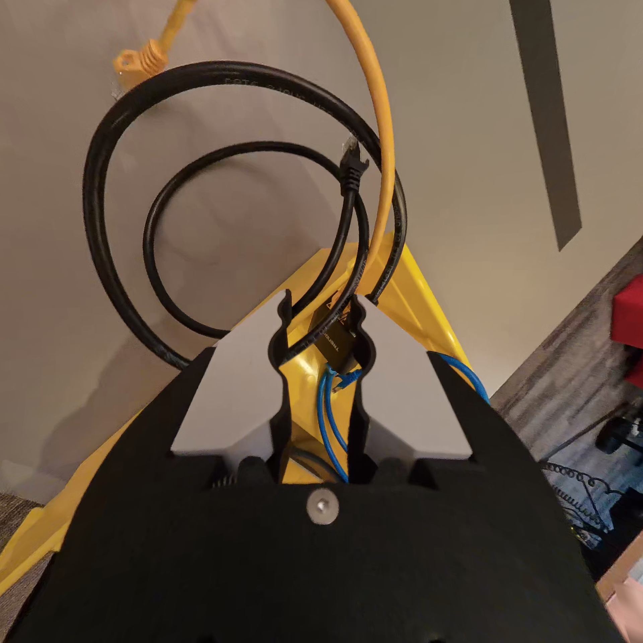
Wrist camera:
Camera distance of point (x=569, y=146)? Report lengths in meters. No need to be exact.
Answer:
0.31 meters.
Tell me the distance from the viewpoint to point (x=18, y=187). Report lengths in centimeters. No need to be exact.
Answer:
16 centimeters.
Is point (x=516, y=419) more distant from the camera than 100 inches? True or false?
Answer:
False.
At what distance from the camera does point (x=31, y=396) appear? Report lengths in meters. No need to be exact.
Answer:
0.19 meters.
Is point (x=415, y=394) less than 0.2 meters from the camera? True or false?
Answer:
True.
